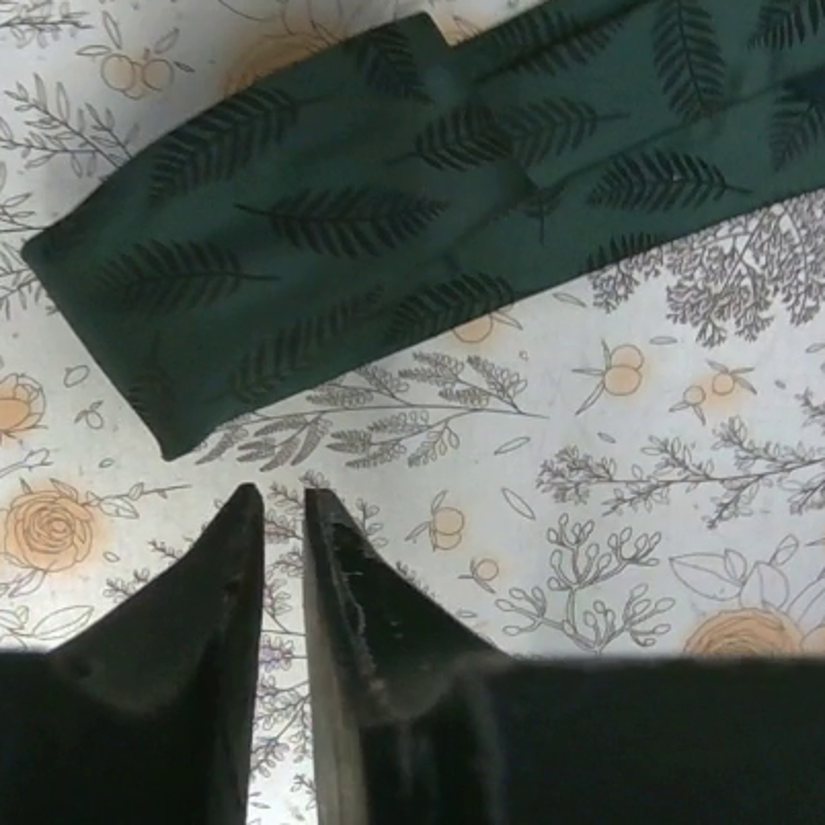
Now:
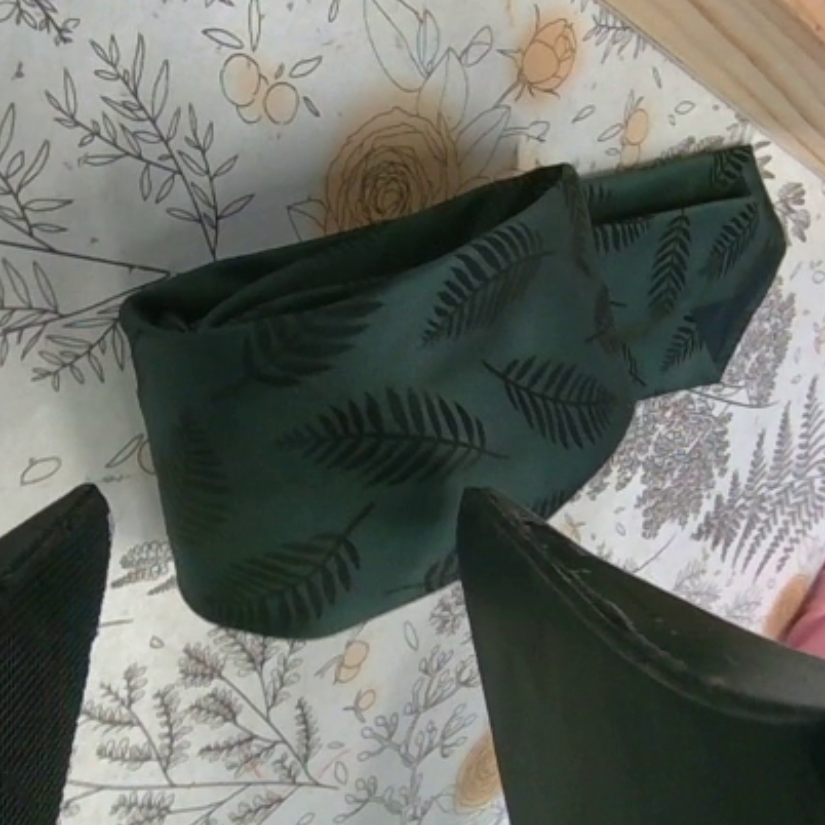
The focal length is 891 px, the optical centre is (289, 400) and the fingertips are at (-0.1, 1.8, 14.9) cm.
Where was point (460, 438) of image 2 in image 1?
[213, 269]
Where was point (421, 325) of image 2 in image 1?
[147, 192]
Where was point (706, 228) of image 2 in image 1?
out of view
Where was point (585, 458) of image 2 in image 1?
[388, 264]
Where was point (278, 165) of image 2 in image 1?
[172, 118]
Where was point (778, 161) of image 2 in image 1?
out of view
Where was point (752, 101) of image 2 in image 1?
out of view
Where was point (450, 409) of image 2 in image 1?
[201, 249]
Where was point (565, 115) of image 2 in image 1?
out of view
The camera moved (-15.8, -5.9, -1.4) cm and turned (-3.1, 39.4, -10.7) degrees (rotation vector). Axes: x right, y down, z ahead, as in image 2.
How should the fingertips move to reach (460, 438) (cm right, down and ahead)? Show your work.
In image 1: (213, 269)
Lens distortion: small
Without the rotation = (213, 269) rotated by (3.1, -39.4, 10.7) degrees = (-531, 67)
Disparity in x = -531 - 460 = -991 px
Pixels from centre = -531 - 289 = -820 px
Depth = (focal length * move right - pixels from centre * move ahead) / disparity = (891 * (-15.8) - (-820) * (-1.4)) / (-991) = (-14077.8 - 1148) / (-991) = -15225.8 / (-991) = 15.4 cm
Right of the camera = (x - centre x) * depth / focal length = (460 - 289) * 15.4 / 891 = 3.0 cm
Down from the camera = (y - centre y) * depth / focal length = (438 - 400) * 15.4 / 891 = 0.7 cm
From the fingertips = (right, down, depth) - fingertips = (3.0, 0.7, 15.4) - (-0.1, 1.8, 14.9) = (3.1, -1.1, 0.5) cm
Between the fingers? maybe
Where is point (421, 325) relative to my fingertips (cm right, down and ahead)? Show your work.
In image 1: (147, 192)
Lens distortion: small
Without the rotation = (147, 192) rotated by (3.1, -39.4, 10.7) degrees = (-640, -83)
Disparity in x = -640 - 421 = -1061 px
Pixels from centre = -640 - 289 = -929 px
Depth = (focal length * move right - pixels from centre * move ahead) / disparity = (891 * (-15.8) - (-929) * (-1.4)) / (-1061) = (-14077.8 - 1300.6) / (-1061) = -15378.4 / (-1061) = 14.5 cm
Right of the camera = (x - centre x) * depth / focal length = (421 - 289) * 14.5 / 891 = 2.1 cm
Down from the camera = (y - centre y) * depth / focal length = (325 - 400) * 14.5 / 891 = -1.2 cm
From the fingertips = (right, down, depth) - fingertips = (2.1, -1.2, 14.5) - (-0.1, 1.8, 14.9) = (2.2, -3.0, -0.4) cm
Between the fingers? no
